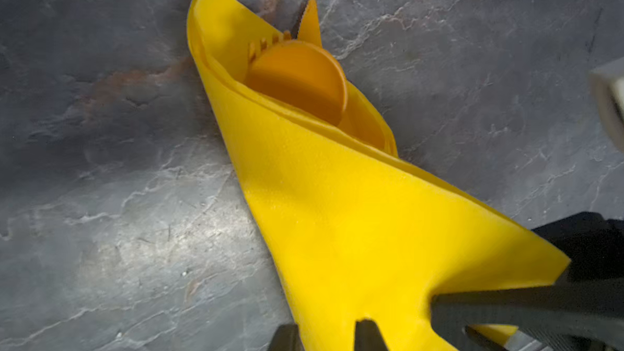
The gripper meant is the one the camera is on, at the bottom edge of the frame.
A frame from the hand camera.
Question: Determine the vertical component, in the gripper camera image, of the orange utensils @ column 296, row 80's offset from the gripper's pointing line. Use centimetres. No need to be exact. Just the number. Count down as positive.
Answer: -5

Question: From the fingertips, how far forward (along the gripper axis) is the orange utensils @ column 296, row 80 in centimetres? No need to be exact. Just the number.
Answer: 8

